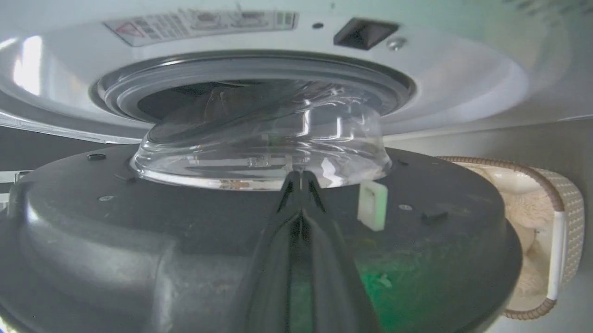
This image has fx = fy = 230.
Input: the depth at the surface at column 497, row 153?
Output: 40.0 cm.
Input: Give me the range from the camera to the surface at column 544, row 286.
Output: 33.2 cm.
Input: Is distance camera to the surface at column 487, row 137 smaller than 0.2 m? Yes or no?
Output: No.
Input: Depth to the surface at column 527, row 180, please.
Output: 30.8 cm.
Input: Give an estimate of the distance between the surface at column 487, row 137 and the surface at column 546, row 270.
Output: 23.6 cm.
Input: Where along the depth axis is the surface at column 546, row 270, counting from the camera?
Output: 34.4 cm.
